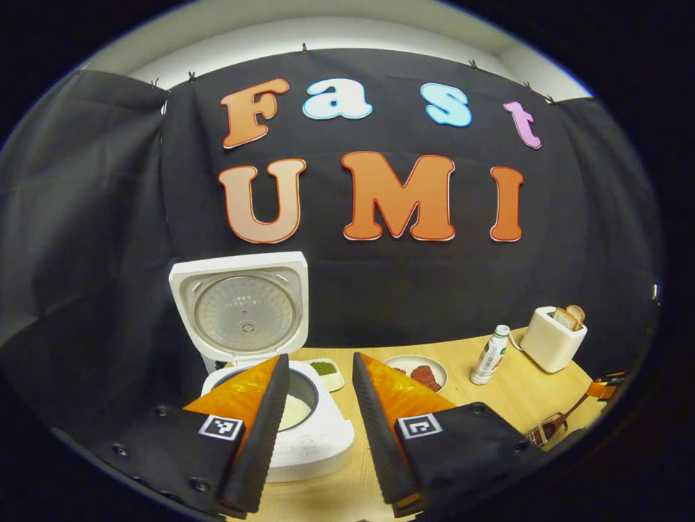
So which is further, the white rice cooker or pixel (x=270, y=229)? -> Pixel (x=270, y=229) is deeper.
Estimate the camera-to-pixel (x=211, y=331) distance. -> I'd estimate 0.372 m.
